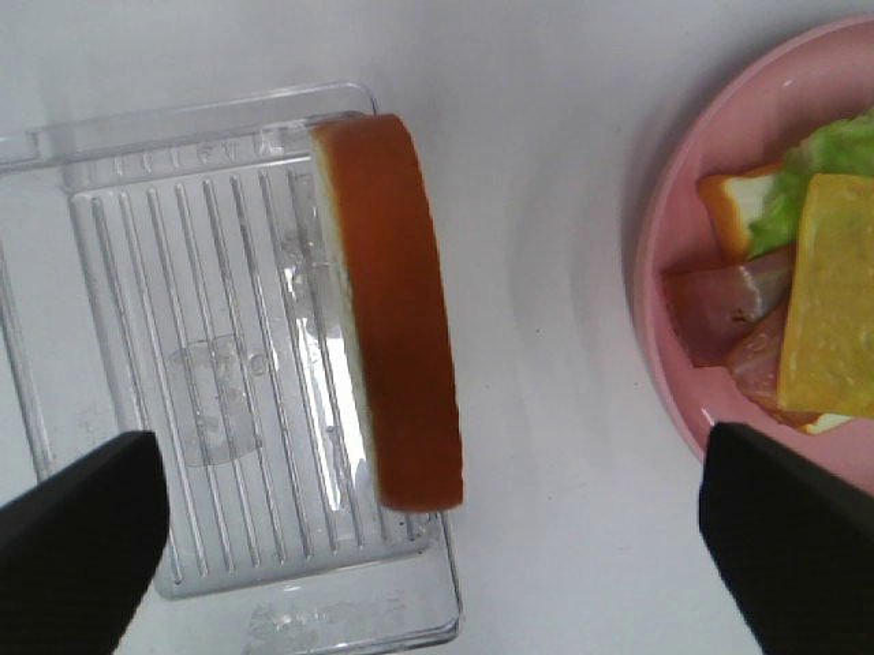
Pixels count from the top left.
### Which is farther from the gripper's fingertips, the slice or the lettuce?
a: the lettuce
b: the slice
a

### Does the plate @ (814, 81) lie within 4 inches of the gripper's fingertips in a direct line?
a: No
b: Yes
a

